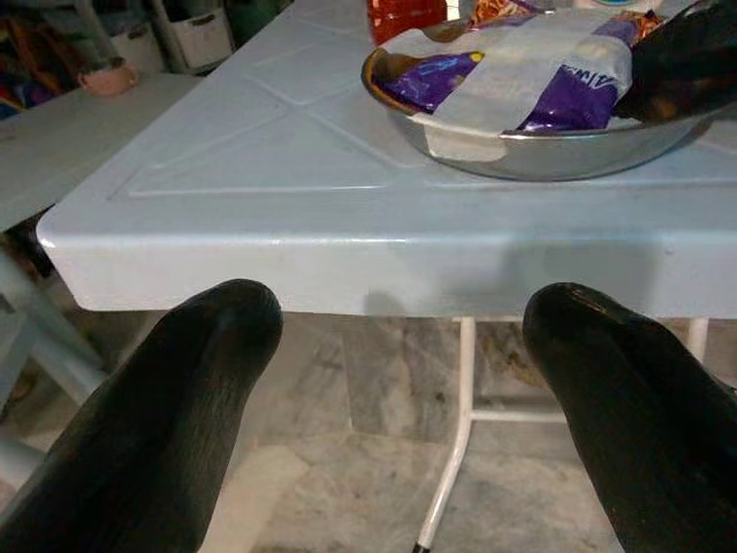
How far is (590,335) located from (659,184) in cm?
13.7

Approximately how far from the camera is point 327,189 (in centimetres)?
21.2

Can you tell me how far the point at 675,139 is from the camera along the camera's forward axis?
185 mm

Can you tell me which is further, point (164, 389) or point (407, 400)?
point (407, 400)

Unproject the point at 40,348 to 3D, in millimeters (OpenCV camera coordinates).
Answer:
(-649, 143, 902)

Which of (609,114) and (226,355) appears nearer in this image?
(226,355)

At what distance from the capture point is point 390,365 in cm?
102.2

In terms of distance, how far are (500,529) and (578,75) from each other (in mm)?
784

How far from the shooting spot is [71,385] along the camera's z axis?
3.229 ft

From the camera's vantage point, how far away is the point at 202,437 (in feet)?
0.22

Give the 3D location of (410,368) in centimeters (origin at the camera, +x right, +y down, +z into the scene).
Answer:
(7.9, 20.1, 101.4)

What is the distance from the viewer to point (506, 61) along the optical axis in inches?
8.74

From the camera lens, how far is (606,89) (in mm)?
197

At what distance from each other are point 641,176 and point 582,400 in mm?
146

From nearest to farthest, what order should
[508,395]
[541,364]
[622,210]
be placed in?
[541,364] → [622,210] → [508,395]

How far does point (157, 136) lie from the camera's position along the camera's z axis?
11.31 inches

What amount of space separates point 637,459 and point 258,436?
0.96 m

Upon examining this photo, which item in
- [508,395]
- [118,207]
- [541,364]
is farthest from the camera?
[508,395]

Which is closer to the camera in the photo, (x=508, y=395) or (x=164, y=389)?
(x=164, y=389)

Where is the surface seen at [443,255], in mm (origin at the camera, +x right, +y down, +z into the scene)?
(27, -8, 180)

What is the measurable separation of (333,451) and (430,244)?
81.3 cm

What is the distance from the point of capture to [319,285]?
0.649ft

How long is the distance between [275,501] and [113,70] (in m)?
1.08
